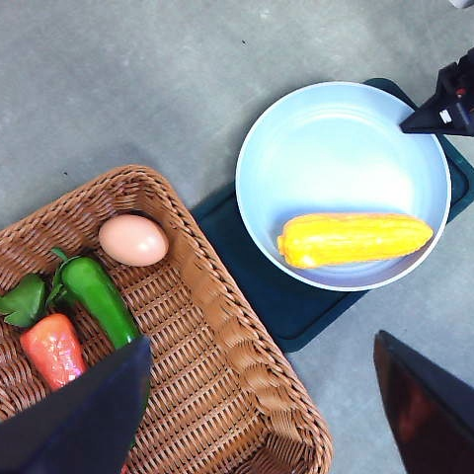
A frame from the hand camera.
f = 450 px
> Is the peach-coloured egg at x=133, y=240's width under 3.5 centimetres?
No
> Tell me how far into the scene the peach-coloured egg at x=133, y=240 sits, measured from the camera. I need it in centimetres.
Approx. 37.9 centimetres
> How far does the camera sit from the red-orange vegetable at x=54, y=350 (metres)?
Approx. 0.358 metres
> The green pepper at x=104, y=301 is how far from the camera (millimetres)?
Approx. 374 millimetres
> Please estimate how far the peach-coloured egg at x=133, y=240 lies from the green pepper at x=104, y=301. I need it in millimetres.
Approx. 56 millimetres
